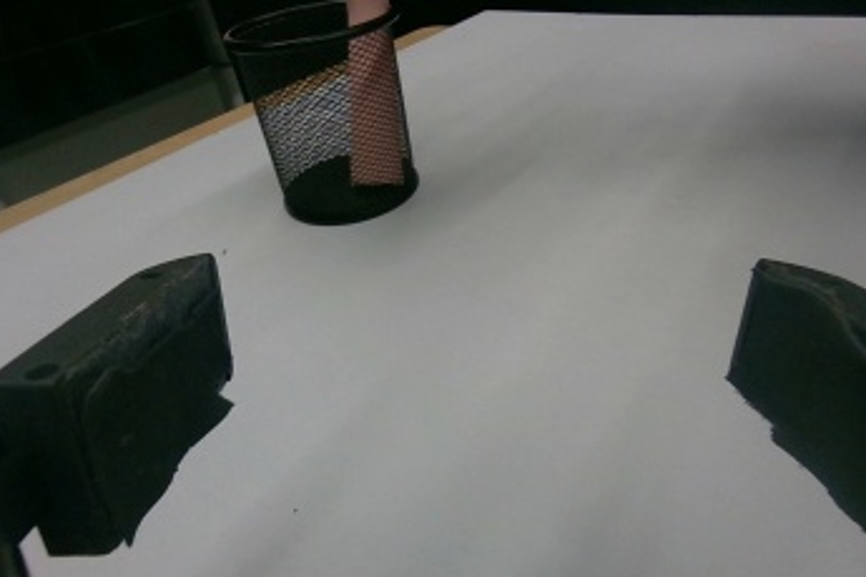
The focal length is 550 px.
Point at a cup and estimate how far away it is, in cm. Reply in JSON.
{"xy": [337, 124], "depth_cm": 28.0}
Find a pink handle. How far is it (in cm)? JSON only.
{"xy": [375, 114], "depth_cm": 28.8}
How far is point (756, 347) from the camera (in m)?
0.084
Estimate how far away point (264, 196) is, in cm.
35.4
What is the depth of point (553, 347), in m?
0.215
